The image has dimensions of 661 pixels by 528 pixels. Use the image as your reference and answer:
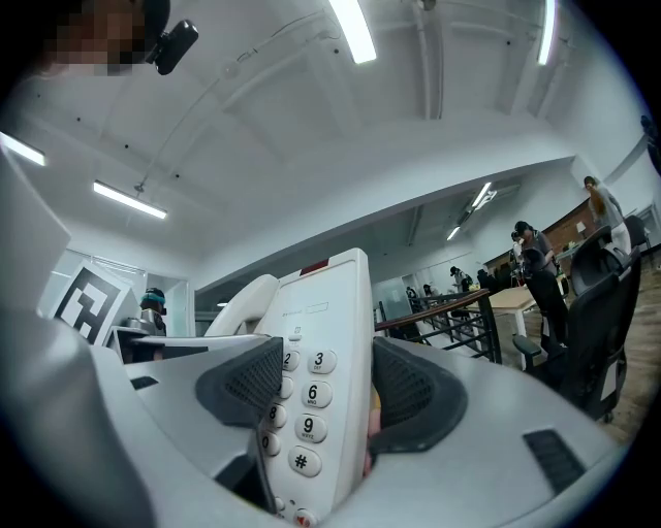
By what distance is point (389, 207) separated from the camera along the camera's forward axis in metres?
1.691

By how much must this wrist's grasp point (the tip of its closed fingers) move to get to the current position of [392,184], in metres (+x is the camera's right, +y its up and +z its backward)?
(0.816, 1.020, -1.641)

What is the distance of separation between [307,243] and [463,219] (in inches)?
200.21

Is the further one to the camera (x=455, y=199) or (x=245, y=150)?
(x=455, y=199)

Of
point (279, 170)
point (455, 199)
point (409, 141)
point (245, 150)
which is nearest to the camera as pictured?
point (409, 141)

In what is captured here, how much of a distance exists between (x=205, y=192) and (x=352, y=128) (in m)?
2.998

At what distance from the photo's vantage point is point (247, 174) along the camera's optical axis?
8.263 ft

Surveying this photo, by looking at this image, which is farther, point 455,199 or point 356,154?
point 455,199

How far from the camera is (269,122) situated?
1.821 m

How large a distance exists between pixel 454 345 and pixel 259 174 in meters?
3.808

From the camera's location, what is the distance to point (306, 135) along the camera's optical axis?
213.6cm

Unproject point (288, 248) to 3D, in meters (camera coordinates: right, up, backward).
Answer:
(-0.550, 0.189, -2.138)

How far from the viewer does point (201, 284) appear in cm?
291.3

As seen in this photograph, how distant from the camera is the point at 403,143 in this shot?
182.7 centimetres

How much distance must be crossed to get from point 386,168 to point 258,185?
2378mm

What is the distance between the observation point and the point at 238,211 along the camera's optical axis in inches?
116.24

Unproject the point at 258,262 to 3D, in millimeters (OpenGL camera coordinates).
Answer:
(-1095, -15, -2349)

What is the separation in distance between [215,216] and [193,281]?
5.221ft

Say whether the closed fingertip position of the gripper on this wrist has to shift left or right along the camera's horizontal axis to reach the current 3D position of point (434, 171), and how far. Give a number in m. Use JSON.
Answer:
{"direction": "right", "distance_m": 1.327}

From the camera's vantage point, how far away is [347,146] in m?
2.177

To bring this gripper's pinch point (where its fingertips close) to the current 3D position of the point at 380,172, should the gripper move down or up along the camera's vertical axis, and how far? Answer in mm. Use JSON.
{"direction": "up", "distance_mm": 1241}

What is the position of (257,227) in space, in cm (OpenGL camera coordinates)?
(-121.9, 59.3, -254.3)

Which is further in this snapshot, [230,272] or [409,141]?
[230,272]

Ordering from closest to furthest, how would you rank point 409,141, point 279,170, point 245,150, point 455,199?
point 409,141, point 245,150, point 279,170, point 455,199

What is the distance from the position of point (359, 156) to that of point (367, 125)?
650mm

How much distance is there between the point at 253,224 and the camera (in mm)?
2626

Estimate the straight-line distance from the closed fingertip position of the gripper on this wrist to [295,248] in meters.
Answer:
2.121
